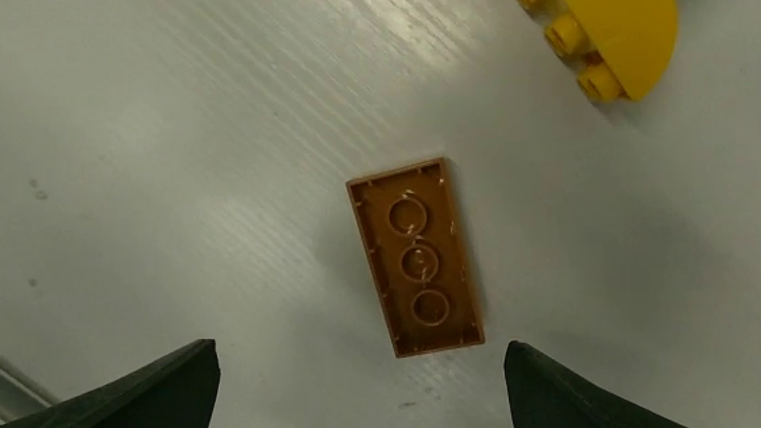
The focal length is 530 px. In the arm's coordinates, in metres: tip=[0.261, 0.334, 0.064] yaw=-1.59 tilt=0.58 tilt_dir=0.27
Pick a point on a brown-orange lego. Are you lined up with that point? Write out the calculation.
Brown-orange lego: at (405, 212)
Going straight down, the gripper lands at: (382, 310)
Gap right in the image ≈ 0.006 m
Gap up in the image ≈ 0.033 m
Image right, in the arm's axes = (cos(yaw), sin(yaw)) = (cos(-1.59), sin(-1.59)) = (-0.019, -1.000)
Image up, in the arm's axes = (-sin(yaw), cos(yaw)) = (1.000, -0.019)
Move = gap right · image right + gap up · image up = 0.006 · (-0.019, -1.000) + 0.033 · (1.000, -0.019) = (0.033, -0.007) m
Goal = tip + move = (0.261, 0.334) + (0.033, -0.007) = (0.294, 0.327) m
Distance to move = √(0.033² + (-0.007)²) = 0.034 m
Lined up (within 0.02 m)? 0.034 ≥ 0.02, so no
